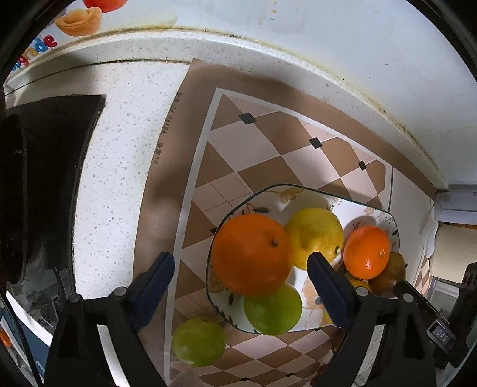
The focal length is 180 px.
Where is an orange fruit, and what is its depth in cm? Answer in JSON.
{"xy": [250, 249], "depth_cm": 11.3}
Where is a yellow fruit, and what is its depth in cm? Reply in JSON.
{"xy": [313, 230], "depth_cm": 13.4}
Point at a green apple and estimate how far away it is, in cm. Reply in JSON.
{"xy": [275, 313], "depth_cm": 12.9}
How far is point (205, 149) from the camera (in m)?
0.172
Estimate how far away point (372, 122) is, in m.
0.191
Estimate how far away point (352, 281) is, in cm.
16.7
